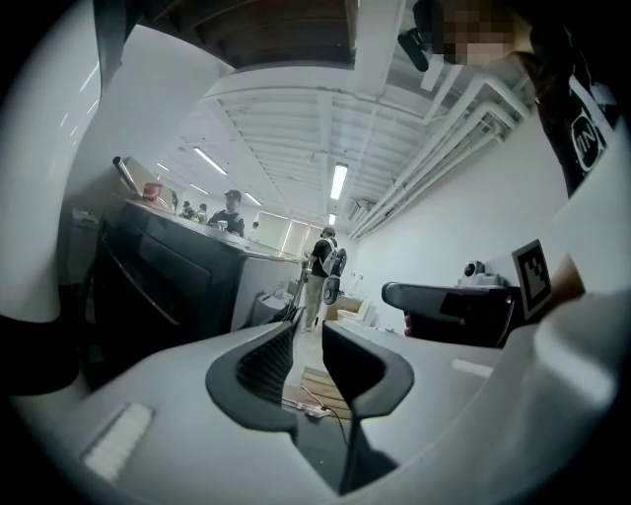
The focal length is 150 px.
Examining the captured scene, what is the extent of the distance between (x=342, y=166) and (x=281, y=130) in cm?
115.0

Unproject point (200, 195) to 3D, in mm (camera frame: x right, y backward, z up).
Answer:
(-3680, -4088, 1819)

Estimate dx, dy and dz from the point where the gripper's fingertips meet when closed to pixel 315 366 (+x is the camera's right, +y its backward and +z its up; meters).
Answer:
(0.024, -1.247, -1.187)

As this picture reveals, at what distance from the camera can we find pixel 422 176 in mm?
1528

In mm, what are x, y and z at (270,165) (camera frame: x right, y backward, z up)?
(-972, -3152, 2012)

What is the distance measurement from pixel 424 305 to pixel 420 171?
2164 millimetres

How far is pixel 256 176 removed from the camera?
375.2 centimetres

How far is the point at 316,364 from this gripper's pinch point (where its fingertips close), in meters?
1.770

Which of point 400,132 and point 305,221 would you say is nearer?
point 400,132

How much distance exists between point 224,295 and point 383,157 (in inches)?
102.77

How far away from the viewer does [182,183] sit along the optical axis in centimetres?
392.8

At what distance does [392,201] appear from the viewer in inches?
94.16

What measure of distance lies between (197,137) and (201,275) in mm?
4085

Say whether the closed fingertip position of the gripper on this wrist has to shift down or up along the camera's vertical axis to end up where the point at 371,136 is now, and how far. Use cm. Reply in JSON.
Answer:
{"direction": "up", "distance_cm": 158.7}

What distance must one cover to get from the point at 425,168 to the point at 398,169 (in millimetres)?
712

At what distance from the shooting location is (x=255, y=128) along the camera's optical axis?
1997 millimetres

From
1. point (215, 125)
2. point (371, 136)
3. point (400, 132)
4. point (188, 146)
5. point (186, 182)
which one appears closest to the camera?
point (400, 132)

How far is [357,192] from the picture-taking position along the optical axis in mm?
3296

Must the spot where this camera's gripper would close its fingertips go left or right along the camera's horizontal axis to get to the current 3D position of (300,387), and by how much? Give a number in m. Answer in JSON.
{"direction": "left", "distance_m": 0.108}

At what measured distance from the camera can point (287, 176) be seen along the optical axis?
3.486 meters

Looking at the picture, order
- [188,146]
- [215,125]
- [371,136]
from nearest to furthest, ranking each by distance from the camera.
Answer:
[371,136], [215,125], [188,146]

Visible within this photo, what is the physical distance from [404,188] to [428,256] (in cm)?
108.0

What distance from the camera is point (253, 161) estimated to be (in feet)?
9.879

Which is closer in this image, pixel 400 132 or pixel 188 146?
pixel 400 132

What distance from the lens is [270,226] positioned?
179.01 inches

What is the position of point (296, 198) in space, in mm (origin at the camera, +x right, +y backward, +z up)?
(-481, -4377, 1586)

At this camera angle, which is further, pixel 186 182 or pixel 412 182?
pixel 186 182
